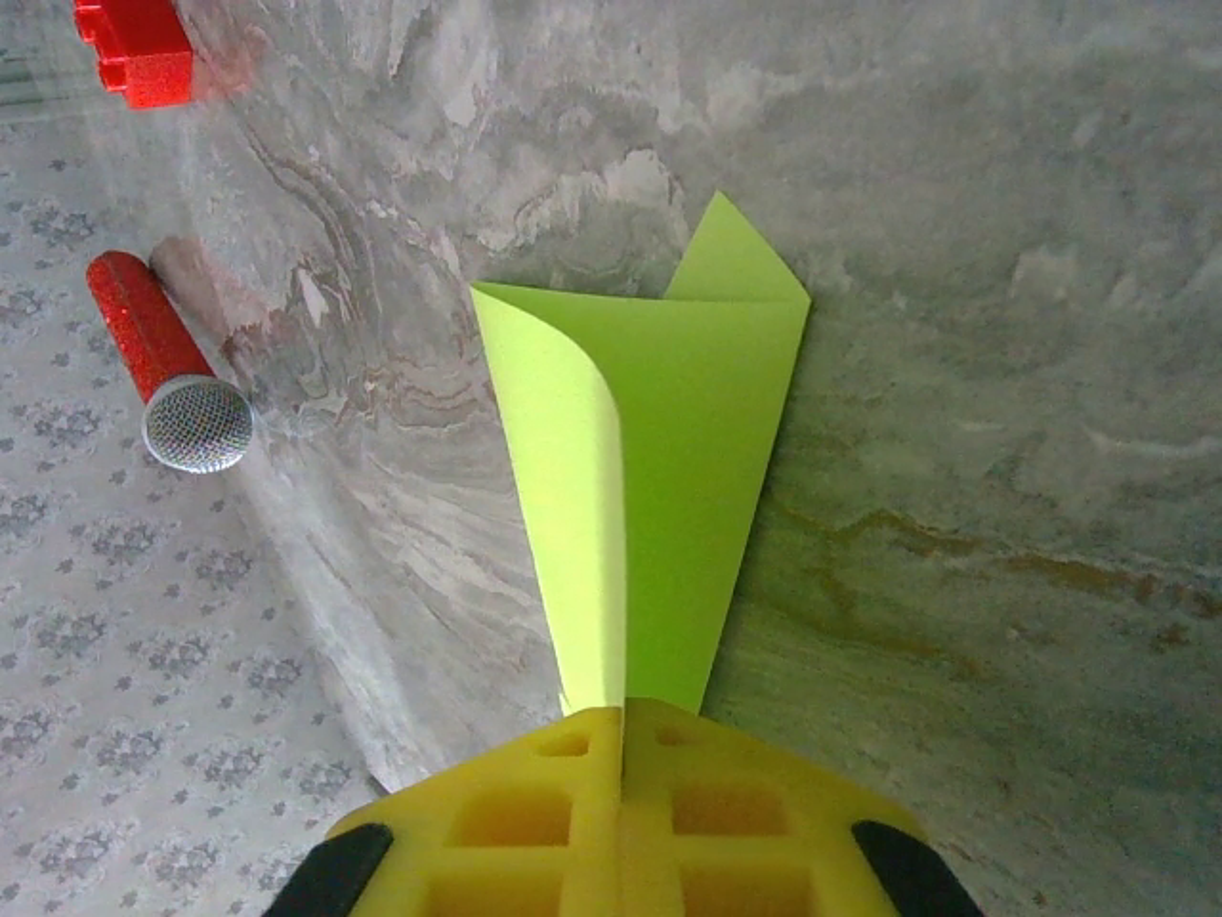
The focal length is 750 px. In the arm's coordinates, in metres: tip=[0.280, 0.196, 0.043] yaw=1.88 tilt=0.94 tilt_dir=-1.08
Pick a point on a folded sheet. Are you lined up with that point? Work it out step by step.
Folded sheet: at (669, 459)
Going straight down, the gripper lands at: (781, 635)
Gap right in the picture ≈ -0.013 m
Gap up in the picture ≈ 0.028 m
Picture right, in the arm's axes = (cos(yaw), sin(yaw)) = (cos(1.88), sin(1.88)) = (-0.304, 0.953)
Picture up, in the arm's axes = (-sin(yaw), cos(yaw)) = (-0.953, -0.304)
Move = gap right * picture right + gap up * picture up = -0.013 * (-0.304, 0.953) + 0.028 * (-0.953, -0.304) = (-0.023, -0.021) m
Target = tip + move = (0.280, 0.196) + (-0.023, -0.021) = (0.257, 0.175) m
Distance to move = sqrt((-0.023)^2 + (-0.021)^2) = 0.031 m
Lined up (within 0.02 m)? 0.031 >= 0.02, so no
